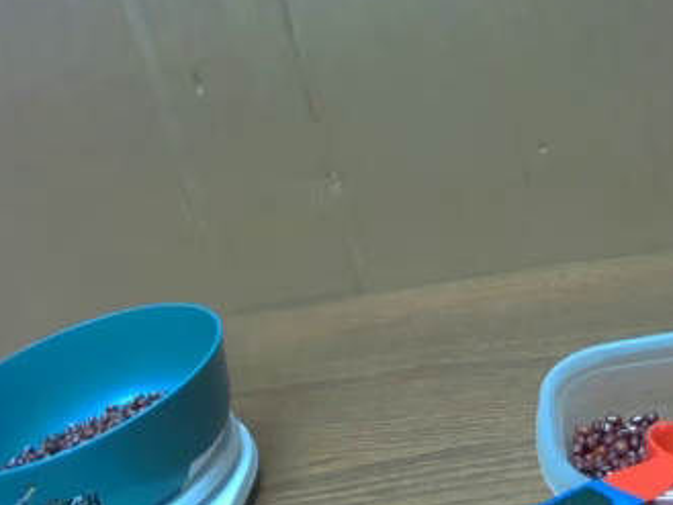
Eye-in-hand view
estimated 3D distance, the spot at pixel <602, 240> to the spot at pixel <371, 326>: 0.224 meters
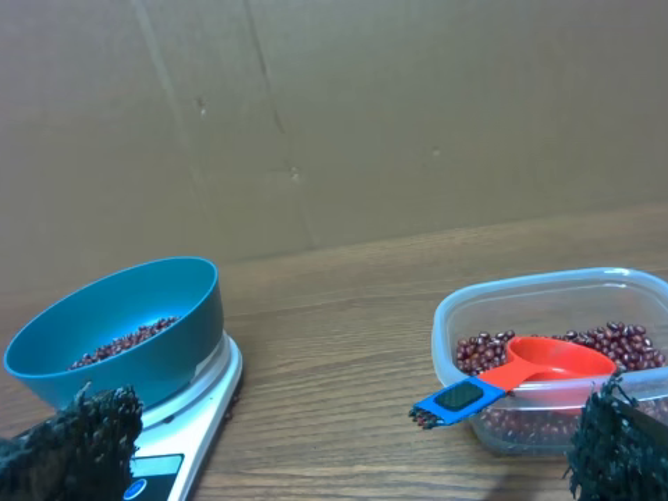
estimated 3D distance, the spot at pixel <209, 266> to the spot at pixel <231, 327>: 0.126 meters
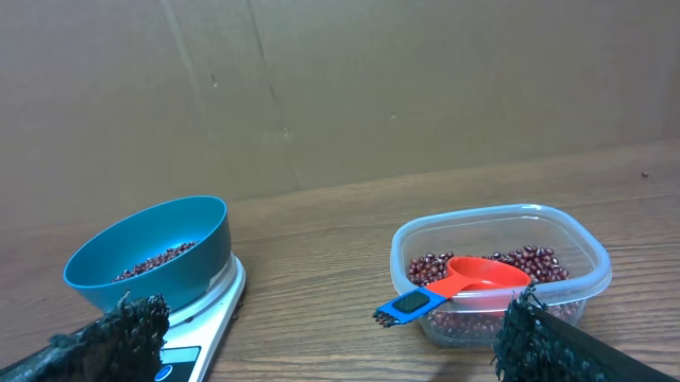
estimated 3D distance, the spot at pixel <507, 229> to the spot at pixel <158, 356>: 0.323 meters
